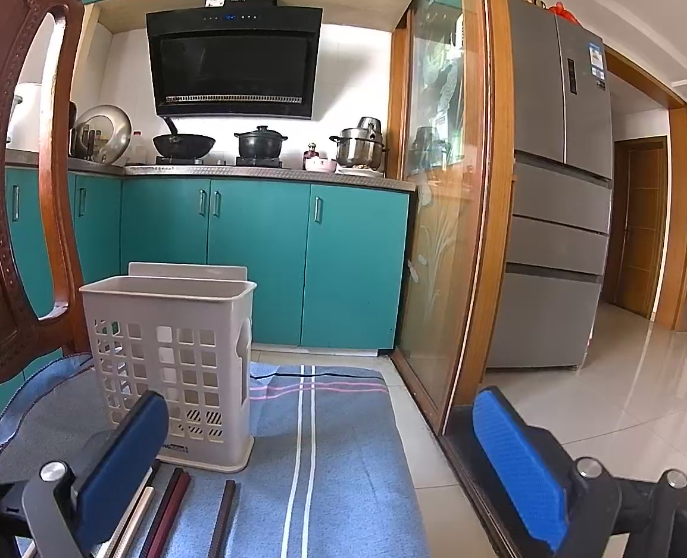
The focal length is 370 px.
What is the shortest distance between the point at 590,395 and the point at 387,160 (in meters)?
1.56

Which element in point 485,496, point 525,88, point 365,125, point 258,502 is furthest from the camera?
point 365,125

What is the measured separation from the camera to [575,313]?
154.4cm

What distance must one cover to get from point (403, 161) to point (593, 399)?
1467mm

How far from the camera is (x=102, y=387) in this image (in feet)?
0.85

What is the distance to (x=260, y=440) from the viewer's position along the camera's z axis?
1.113ft

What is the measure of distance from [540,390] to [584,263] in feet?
2.10

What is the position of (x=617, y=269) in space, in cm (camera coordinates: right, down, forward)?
(318.8, -13.3, 339.9)

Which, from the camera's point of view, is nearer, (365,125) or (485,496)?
(485,496)

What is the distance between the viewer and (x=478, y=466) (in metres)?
0.89

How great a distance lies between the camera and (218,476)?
0.28m

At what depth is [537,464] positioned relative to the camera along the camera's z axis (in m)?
0.07

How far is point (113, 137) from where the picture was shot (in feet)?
4.29

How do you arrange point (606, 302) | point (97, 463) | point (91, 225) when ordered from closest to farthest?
1. point (97, 463)
2. point (91, 225)
3. point (606, 302)

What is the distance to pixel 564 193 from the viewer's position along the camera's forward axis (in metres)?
1.42

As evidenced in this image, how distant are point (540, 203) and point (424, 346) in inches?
31.93

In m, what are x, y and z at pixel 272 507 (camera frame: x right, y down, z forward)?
(-0.055, 0.185, 0.251)

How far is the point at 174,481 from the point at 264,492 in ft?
0.25

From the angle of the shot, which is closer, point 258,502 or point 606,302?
point 258,502

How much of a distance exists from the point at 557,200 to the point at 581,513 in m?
1.69

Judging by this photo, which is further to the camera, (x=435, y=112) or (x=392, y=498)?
(x=435, y=112)

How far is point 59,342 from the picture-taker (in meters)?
0.32

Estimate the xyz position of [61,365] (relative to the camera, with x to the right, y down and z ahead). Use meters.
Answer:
(-0.342, 0.104, 0.340)
